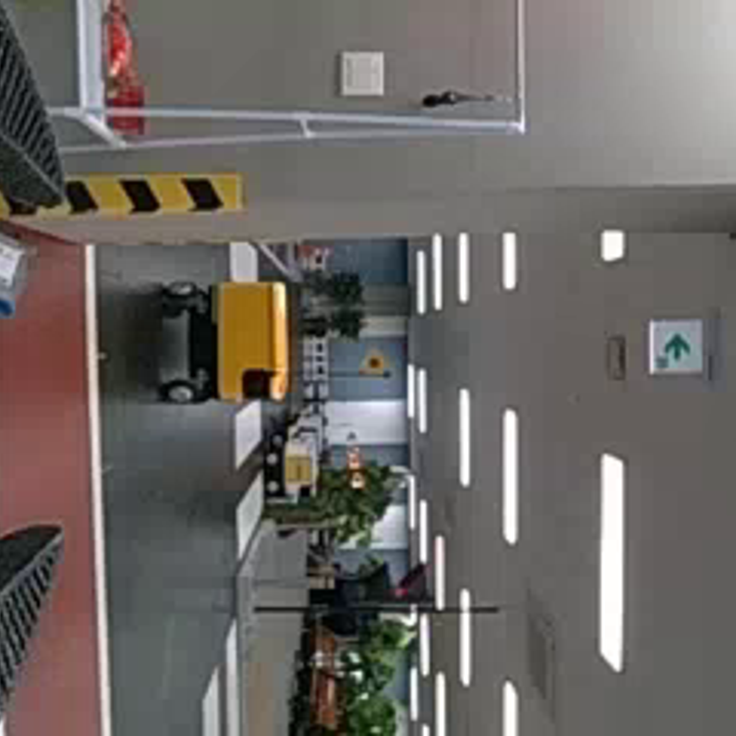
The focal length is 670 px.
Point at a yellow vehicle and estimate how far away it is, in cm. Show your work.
Pixel: (237, 314)
Edge pixels: (225, 283), (225, 400)
Size in the image = 400 - 283 = 117 px
Real size ≈ 70.8 cm
Depth = focal length × real size / size in the image = 670 × 70.8 / 117 = 405.4 cm
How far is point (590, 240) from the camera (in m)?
4.28
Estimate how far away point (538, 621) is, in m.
5.45
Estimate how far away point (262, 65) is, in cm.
194.0
